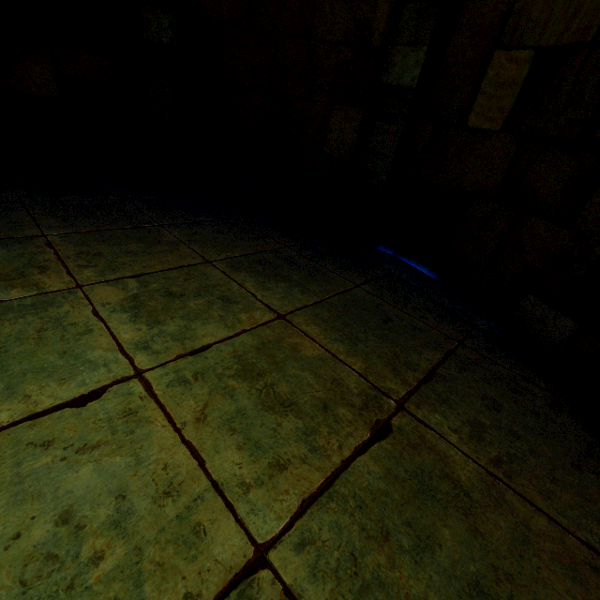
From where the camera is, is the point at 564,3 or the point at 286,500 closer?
the point at 286,500

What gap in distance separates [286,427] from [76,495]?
92 cm

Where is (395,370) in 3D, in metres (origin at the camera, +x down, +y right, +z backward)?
(0.51, 0.69, -2.16)

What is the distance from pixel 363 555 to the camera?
1.18 metres

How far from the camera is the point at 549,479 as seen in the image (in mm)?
1627

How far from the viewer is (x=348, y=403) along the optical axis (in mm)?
1823

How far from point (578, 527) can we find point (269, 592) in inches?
58.7

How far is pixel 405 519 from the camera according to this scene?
132 cm

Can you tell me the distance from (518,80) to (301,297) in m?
2.78

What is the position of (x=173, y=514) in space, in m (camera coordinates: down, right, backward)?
(0.84, -0.50, -1.18)

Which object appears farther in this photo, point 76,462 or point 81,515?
point 76,462

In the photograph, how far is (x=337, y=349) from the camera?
225 cm

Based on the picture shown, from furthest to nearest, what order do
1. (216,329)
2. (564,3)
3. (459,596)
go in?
(564,3)
(216,329)
(459,596)

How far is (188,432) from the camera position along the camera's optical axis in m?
1.48

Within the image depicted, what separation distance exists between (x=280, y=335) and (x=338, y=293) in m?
0.97

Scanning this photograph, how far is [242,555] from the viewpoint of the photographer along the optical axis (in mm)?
1112

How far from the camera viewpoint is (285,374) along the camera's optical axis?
1935 mm

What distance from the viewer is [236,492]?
50.8 inches

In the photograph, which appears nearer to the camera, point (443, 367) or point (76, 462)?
point (76, 462)

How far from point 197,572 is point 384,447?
3.28ft

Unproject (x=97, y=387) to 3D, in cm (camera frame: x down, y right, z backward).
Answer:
(47, -108, -160)

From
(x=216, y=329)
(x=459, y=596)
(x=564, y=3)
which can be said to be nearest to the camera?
(x=459, y=596)

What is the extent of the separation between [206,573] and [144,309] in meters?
1.69
